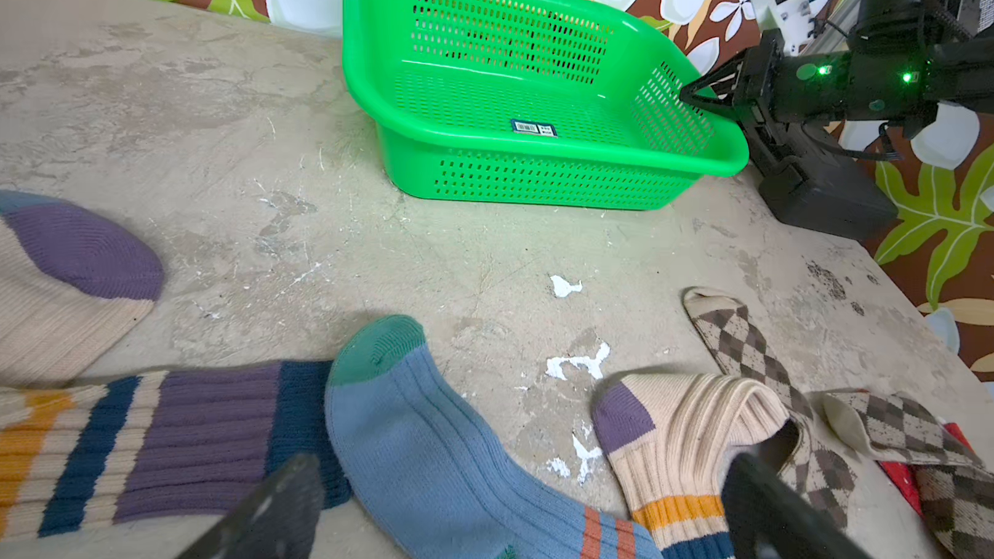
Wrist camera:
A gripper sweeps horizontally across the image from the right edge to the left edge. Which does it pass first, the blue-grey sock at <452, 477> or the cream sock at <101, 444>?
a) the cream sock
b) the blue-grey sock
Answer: b)
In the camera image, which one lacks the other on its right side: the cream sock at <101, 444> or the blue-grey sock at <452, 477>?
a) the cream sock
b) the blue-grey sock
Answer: b)
